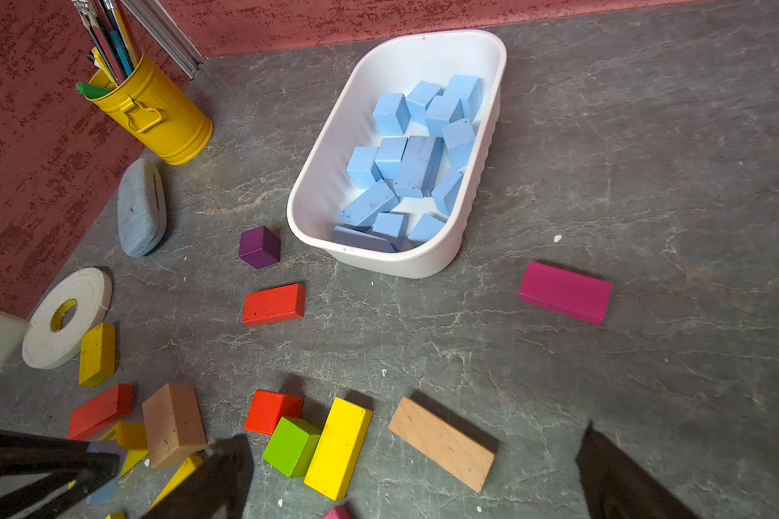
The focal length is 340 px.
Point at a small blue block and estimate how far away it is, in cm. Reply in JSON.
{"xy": [392, 115], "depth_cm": 37.1}
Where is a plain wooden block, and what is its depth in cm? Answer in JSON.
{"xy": [418, 427], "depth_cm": 24.4}
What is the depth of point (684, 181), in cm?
27.6
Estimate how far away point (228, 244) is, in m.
0.41
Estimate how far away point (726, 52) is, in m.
0.31
